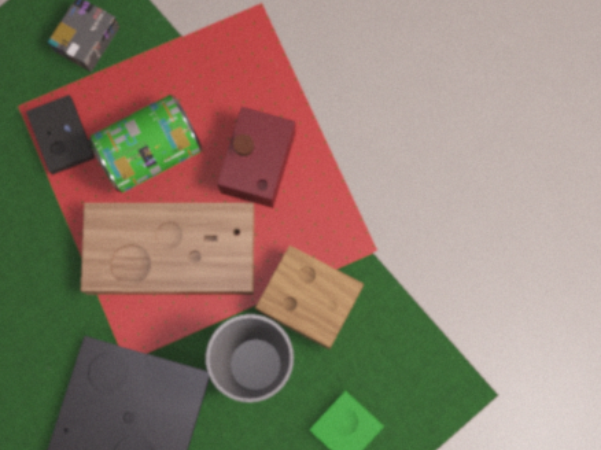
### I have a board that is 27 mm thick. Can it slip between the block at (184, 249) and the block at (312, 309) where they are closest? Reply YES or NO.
NO.

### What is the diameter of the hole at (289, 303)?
16 mm.

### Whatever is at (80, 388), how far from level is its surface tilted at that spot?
0°.

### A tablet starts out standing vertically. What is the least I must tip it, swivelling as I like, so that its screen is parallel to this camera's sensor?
78°.

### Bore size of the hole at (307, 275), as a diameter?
20 mm.

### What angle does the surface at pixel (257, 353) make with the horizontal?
0°.

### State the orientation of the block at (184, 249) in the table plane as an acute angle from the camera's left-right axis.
0°.

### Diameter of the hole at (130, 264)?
46 mm.

